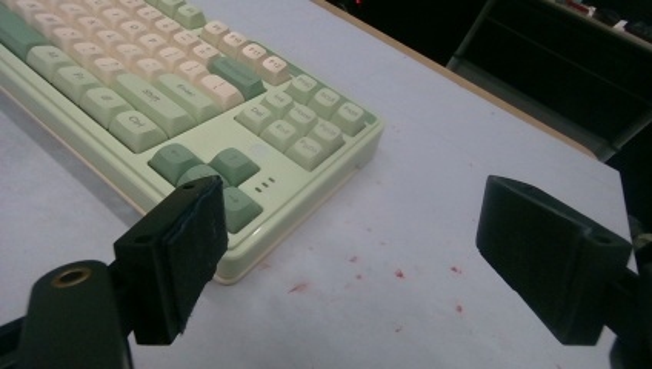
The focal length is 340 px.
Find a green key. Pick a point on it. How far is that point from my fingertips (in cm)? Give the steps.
Where the fingertips would meet: at (351, 203), depth ≈ 11.2 cm
Green key: at (231, 163), depth ≈ 16.4 cm
Forward = object depth − fingertip depth = 16.4 − 11.2 = 5.2 cm
Right of the fingertips ≈ -5.5 cm
Down from the fingertips ≈ -1.7 cm
Distance = √(forward² + right² + down²) = √(5.2² + (-5.5)² + (-1.7)²) = 7.8 cm
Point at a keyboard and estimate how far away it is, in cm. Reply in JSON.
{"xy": [172, 102], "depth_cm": 18.4}
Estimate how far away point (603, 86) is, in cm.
132.6
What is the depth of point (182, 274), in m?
0.071
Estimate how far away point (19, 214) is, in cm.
14.5
